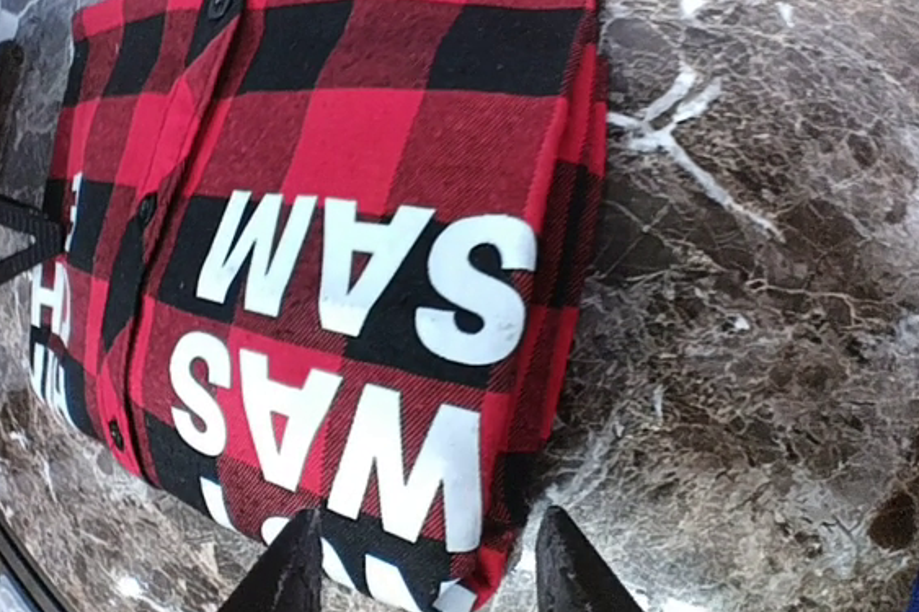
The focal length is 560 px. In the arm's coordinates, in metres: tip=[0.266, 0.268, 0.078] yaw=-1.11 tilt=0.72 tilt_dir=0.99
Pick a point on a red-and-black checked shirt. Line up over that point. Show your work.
Red-and-black checked shirt: at (324, 186)
Spot straight below the gripper: (480, 495)
Gap right in the image ≈ -0.049 m
Gap up in the image ≈ 0.079 m
Image right, in the arm's axes = (cos(yaw), sin(yaw)) = (cos(-1.11), sin(-1.11)) = (0.445, -0.896)
Image up, in the arm's axes = (-sin(yaw), cos(yaw)) = (0.896, 0.445)
Move = gap right × image right + gap up × image up = -0.049 × (0.445, -0.896) + 0.079 × (0.896, 0.445) = (0.049, 0.079) m
New position = tip + move = (0.266, 0.268) + (0.049, 0.079) = (0.315, 0.347) m
Distance to move = √(0.049² + 0.079²) = 0.093 m
Lined up already (within 0.02 m)? 0.093 ≥ 0.02, so no
